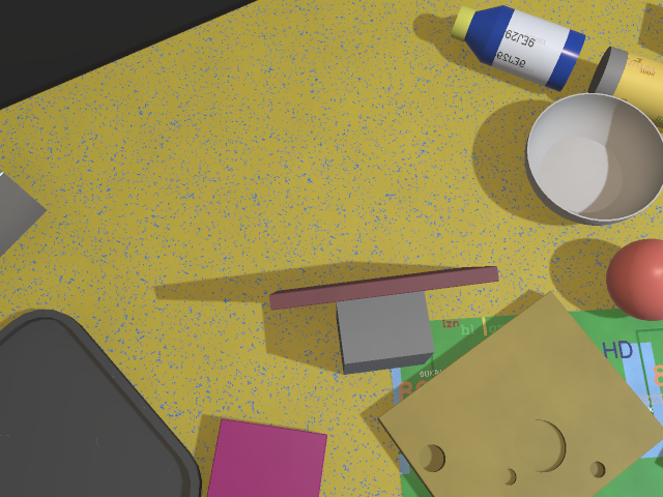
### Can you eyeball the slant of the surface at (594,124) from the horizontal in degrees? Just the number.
49

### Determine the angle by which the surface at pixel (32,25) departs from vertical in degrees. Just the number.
0

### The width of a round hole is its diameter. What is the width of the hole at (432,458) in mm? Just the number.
21

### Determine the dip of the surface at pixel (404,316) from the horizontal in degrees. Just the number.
0

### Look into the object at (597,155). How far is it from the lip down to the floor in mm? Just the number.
41

